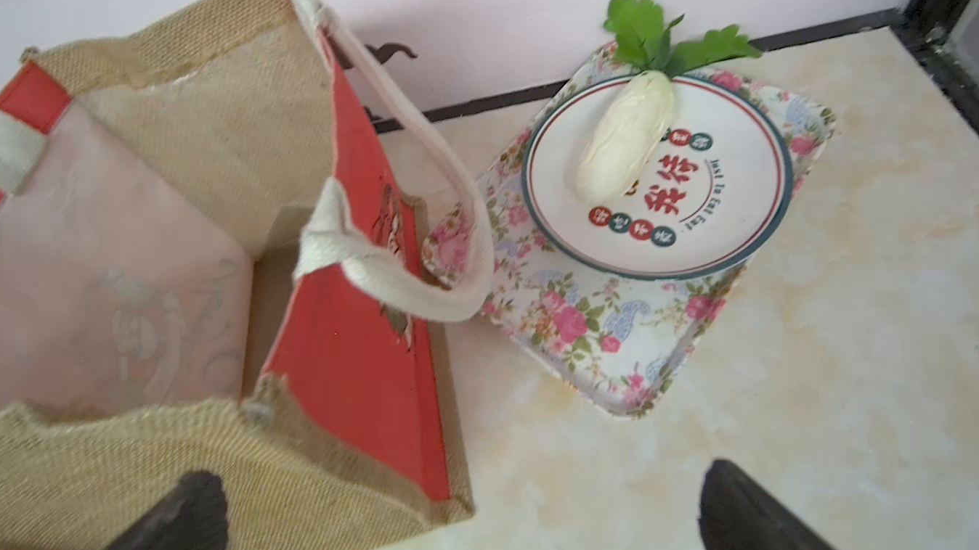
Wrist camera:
- Left/right offset of the bag at (143, 300) with respect to the end effector? No need to be exact.
- left 24 cm
- How far does the plate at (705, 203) sit from the gripper fingertips? No need to be exact.
- 35 cm
- Approach-axis distance from fingertips to the bag at (143, 300), please. No need to be exact.
- 24 cm
